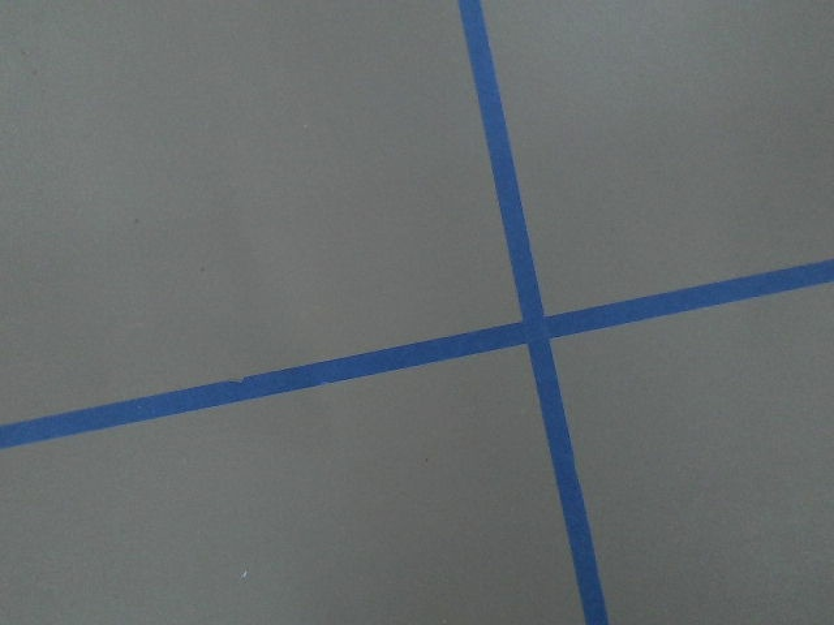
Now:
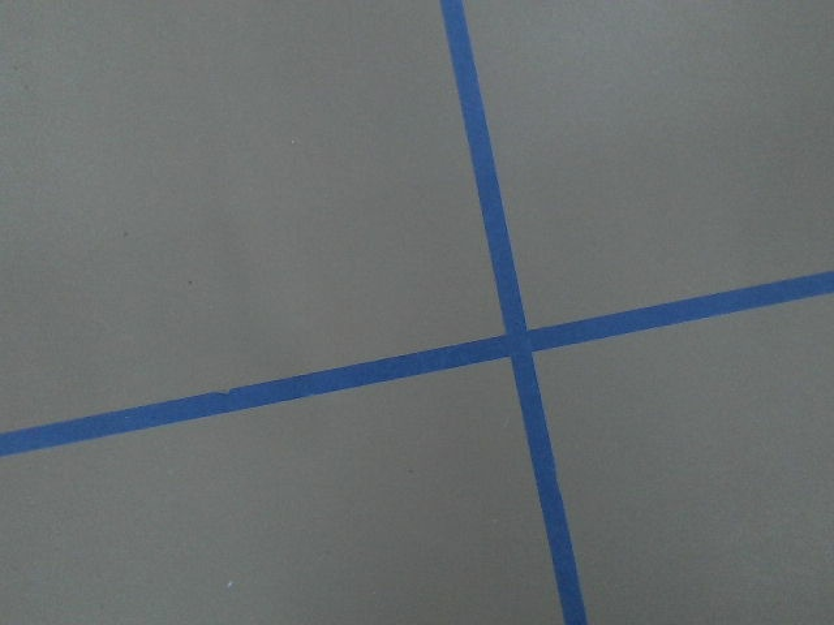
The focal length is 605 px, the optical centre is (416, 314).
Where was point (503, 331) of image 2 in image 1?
[520, 318]
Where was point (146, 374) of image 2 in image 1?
[158, 362]
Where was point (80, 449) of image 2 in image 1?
[91, 439]
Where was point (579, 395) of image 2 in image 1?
[597, 382]
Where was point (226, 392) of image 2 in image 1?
[239, 381]
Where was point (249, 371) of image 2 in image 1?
[262, 359]
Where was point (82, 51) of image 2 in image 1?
[91, 35]
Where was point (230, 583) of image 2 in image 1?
[244, 574]
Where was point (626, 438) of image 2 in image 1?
[645, 425]
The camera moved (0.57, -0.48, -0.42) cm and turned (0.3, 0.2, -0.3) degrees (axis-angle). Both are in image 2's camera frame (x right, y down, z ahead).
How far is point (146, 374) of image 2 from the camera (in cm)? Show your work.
Match in image 1: (158, 362)
Lens distortion: small
Without the rotation = (158, 362) rotated by (-0.3, -0.2, 0.3) degrees = (155, 364)
Parallax in y = 364 − 374 = -10 px
Pixels from centre = 364 − 314 = 50 px
Depth = (focal length × move down − pixels from centre × move ahead) / parallax = (605 × (-0.48) − 50 × (-0.42)) / (-10) = (-290.4 − (-21)) / (-10) = -269.4 / (-10) = 26.9 cm
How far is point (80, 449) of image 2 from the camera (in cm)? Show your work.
Match in image 1: (91, 439)
Lens distortion: small
Without the rotation = (91, 439) rotated by (-0.3, -0.2, 0.3) degrees = (87, 441)
Parallax in y = 441 − 449 = -8 px, too small to triangulate
Depth ≈ 26.8 cm
